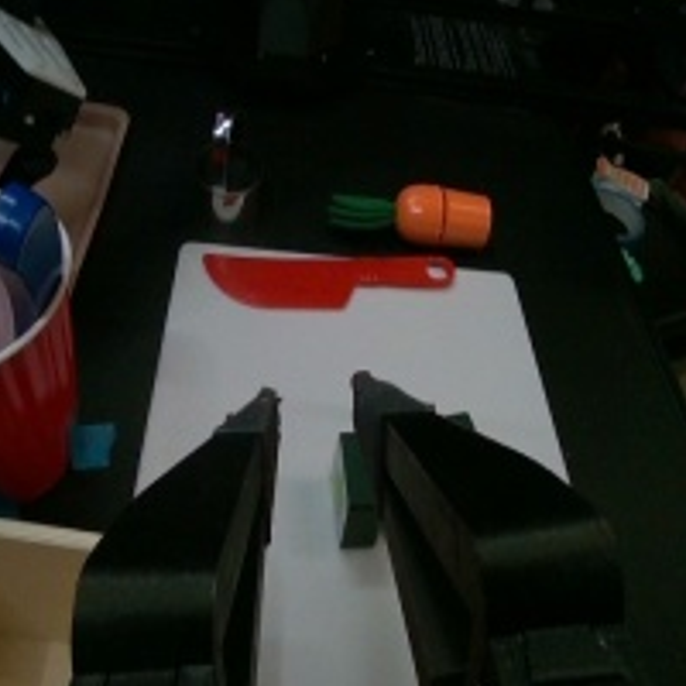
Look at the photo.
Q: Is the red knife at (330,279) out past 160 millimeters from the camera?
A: Yes
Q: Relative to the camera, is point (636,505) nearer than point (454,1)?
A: Yes
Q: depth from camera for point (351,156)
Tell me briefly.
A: Its depth is about 480 millimeters.
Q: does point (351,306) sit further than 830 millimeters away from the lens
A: No
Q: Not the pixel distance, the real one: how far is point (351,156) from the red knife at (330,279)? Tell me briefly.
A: Approximately 129 millimeters.
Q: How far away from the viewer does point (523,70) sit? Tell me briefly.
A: It's 616 millimeters away.
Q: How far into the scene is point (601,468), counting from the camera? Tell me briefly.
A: About 342 millimeters.
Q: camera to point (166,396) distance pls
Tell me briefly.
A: 324 millimeters.
